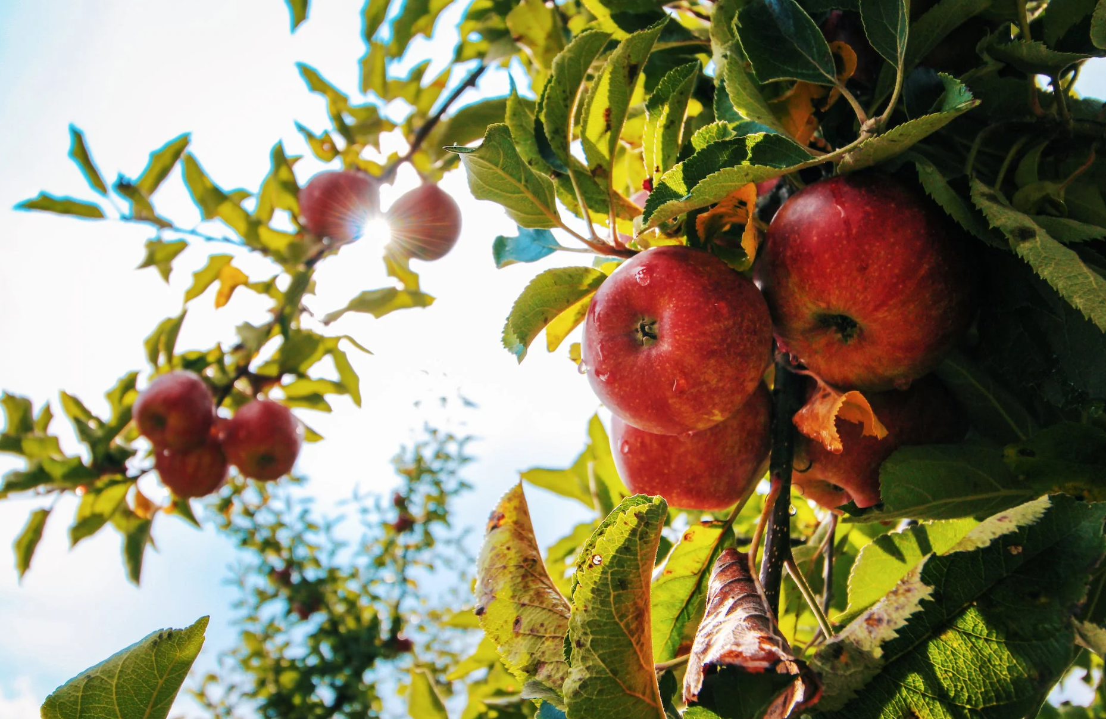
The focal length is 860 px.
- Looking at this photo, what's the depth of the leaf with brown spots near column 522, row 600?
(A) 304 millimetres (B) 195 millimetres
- A
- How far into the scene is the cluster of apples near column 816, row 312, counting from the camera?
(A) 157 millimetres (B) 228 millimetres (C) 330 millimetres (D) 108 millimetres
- C
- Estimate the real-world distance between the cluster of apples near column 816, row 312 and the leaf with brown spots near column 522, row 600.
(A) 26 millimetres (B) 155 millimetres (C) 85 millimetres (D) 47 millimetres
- B
